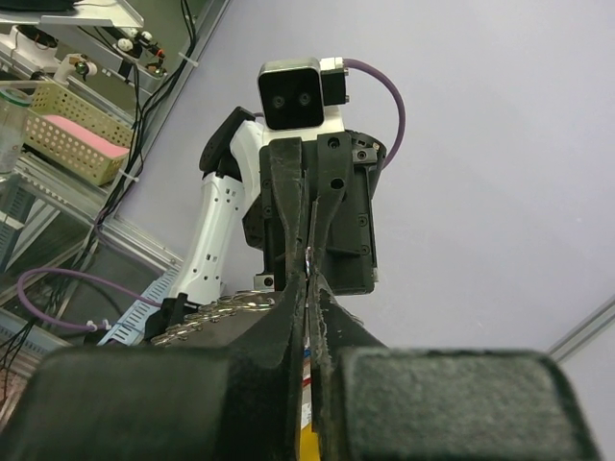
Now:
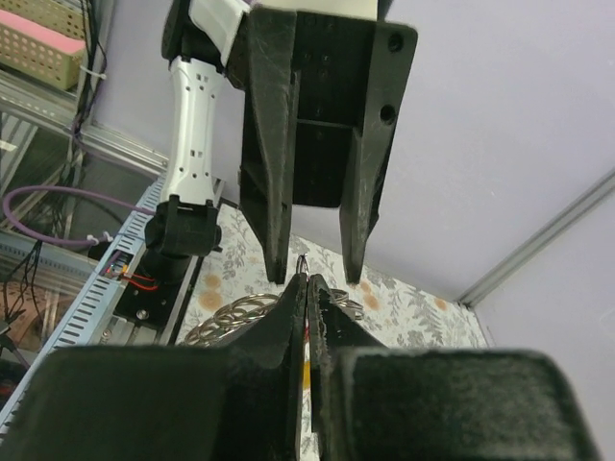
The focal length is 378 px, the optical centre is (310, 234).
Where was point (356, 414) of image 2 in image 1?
on the gripper
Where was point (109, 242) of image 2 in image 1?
[106, 330]
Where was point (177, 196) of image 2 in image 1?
[185, 294]
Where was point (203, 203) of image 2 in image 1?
[208, 303]
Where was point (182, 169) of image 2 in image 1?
[195, 270]
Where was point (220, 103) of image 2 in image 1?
[235, 213]
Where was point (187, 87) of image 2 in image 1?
[216, 199]
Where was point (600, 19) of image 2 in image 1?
[565, 185]
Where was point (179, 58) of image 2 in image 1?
[214, 173]
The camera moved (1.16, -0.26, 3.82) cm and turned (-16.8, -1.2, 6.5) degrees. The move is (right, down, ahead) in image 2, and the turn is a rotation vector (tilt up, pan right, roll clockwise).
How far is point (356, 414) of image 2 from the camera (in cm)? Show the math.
Match in image 1: it moves with the camera, so can't triangulate
Depth ≈ 3.1 cm
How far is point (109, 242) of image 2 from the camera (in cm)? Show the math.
Match in image 1: (106, 330)
Lens distortion: small
Without the rotation = (106, 330) rotated by (16.8, 1.2, -6.5) degrees = (129, 238)
Parallax in x = 129 − 109 = 20 px
Pixels from centre = 129 − 310 = -181 px
Depth = (focal length × move right − pixels from centre × move ahead) ÷ parallax = (378 × 1.16 − (-181) × 3.82) ÷ 20 = (438.48 − (-691.42)) ÷ 20 = 1129.9 ÷ 20 = 56.5 cm
